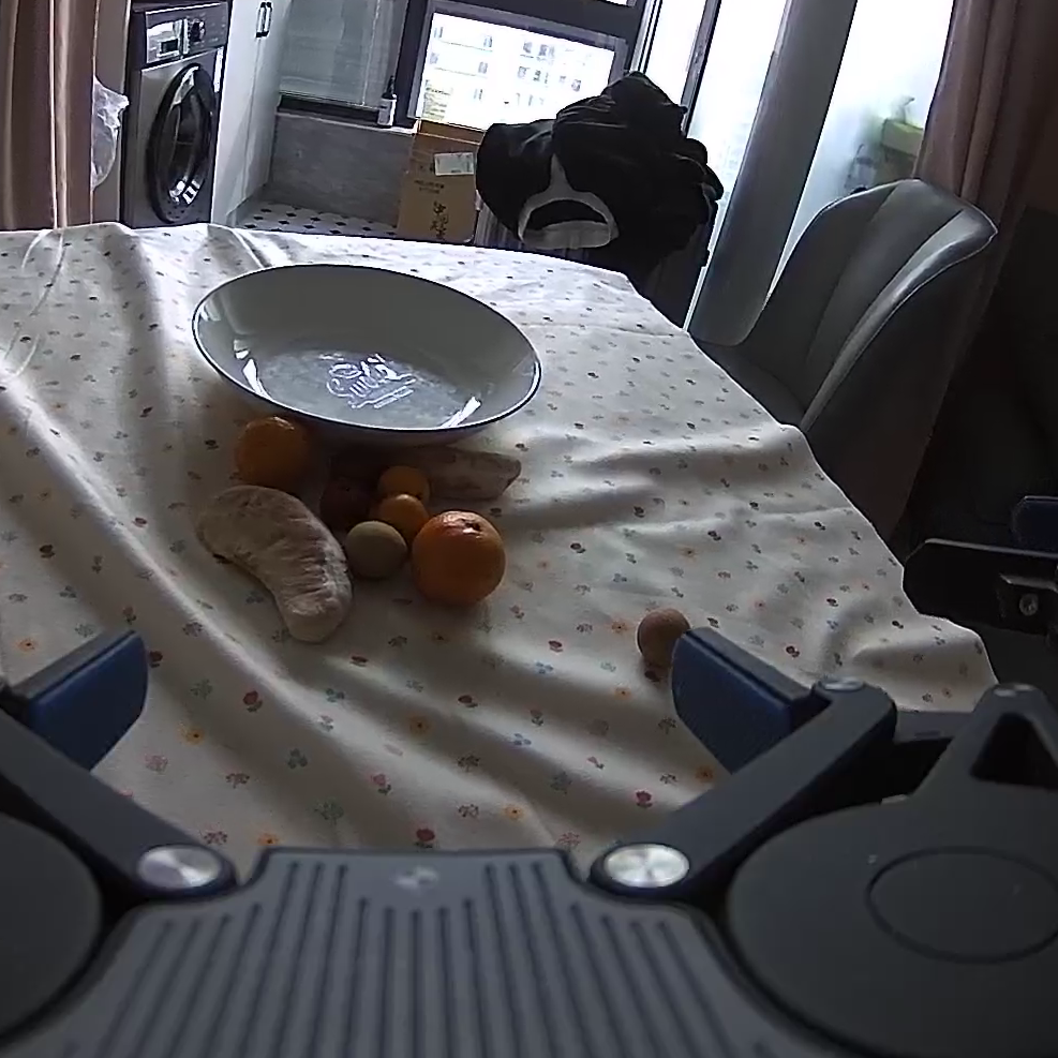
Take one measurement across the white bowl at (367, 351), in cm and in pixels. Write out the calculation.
Actual span ≈ 20.8 cm
Edge pixels: (193, 325), (539, 377)
Apparent span = √((539 − 193)² + (377 − 325)²) = 350 px
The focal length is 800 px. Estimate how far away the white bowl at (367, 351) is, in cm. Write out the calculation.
Depth = focal length × actual span / apparent span = 800 × 20.8 / 350 = 47.5 cm
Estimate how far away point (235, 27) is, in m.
2.130
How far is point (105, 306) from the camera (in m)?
0.530
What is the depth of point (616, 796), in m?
0.276
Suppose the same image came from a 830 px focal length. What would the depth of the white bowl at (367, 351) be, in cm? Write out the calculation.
Depth = focal length × actual span / apparent span = 830 × 20.8 / 350 = 49.3 cm
